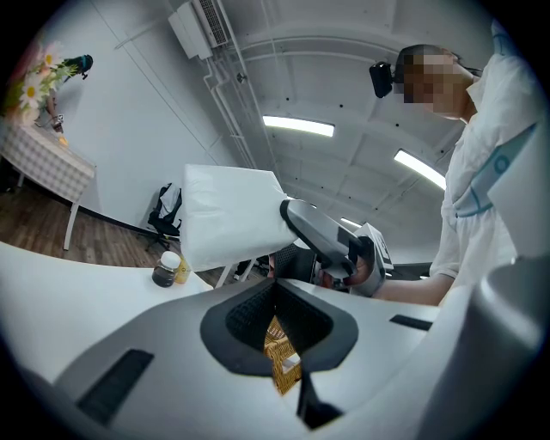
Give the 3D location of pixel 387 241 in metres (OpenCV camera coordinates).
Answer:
(4.762, 1.005, 4.486)

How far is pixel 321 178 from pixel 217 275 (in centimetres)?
394.4

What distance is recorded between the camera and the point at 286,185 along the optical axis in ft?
17.679

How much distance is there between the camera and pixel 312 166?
12.068ft

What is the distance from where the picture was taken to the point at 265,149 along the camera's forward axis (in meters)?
3.602

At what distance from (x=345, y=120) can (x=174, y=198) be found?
11.403ft

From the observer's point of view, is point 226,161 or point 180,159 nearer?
point 180,159

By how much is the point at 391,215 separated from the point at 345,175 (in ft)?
7.708

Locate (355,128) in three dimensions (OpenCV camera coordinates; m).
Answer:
(1.526, -1.715, 1.952)

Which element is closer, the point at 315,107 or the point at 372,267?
the point at 372,267

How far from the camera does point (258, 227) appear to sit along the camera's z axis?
107 mm

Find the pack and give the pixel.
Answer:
(228, 215)

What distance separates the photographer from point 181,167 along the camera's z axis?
2.038 m

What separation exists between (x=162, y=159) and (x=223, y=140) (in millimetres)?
1465

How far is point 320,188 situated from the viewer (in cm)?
455.7

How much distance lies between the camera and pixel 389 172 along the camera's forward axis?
2.360 m

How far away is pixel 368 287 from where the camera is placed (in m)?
0.125

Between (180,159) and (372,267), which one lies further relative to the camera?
(180,159)
